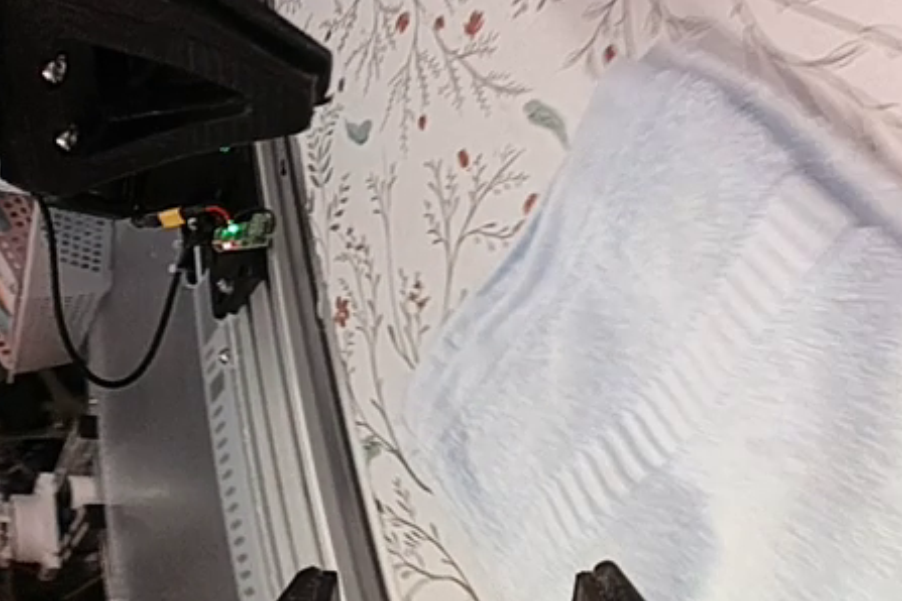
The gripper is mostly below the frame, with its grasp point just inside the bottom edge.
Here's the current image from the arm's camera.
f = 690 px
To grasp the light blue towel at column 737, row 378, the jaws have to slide right.
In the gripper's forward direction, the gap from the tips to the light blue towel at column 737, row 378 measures 7.9 cm.
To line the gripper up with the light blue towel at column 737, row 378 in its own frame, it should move 7.8 cm to the right and 2.0 cm down.
